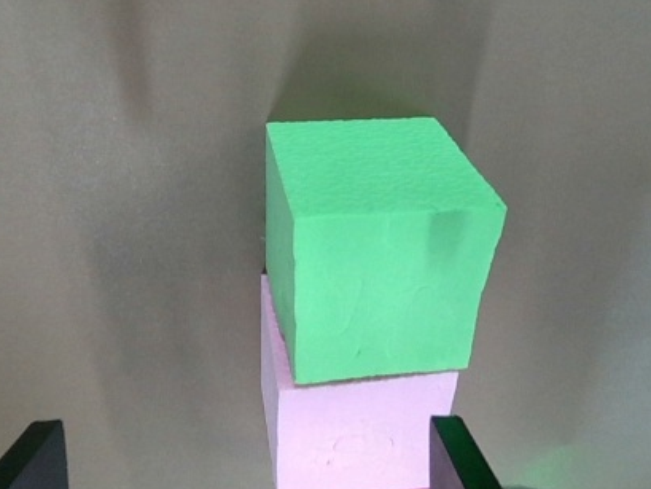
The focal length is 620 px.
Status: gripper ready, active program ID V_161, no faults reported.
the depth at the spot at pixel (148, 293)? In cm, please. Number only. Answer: 23.5
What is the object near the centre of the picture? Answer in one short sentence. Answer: It is a bright green block.
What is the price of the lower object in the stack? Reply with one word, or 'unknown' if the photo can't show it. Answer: Unknown
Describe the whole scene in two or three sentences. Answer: A green block rests on top of a pale pink-purple block against a plain greyish-brown surface. Two dark gripper fingers reach in from the bottom of the view, one at the left corner and one right of centre.
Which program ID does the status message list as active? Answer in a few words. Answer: Program ID V_161
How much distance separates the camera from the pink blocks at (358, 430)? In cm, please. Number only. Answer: 20.3
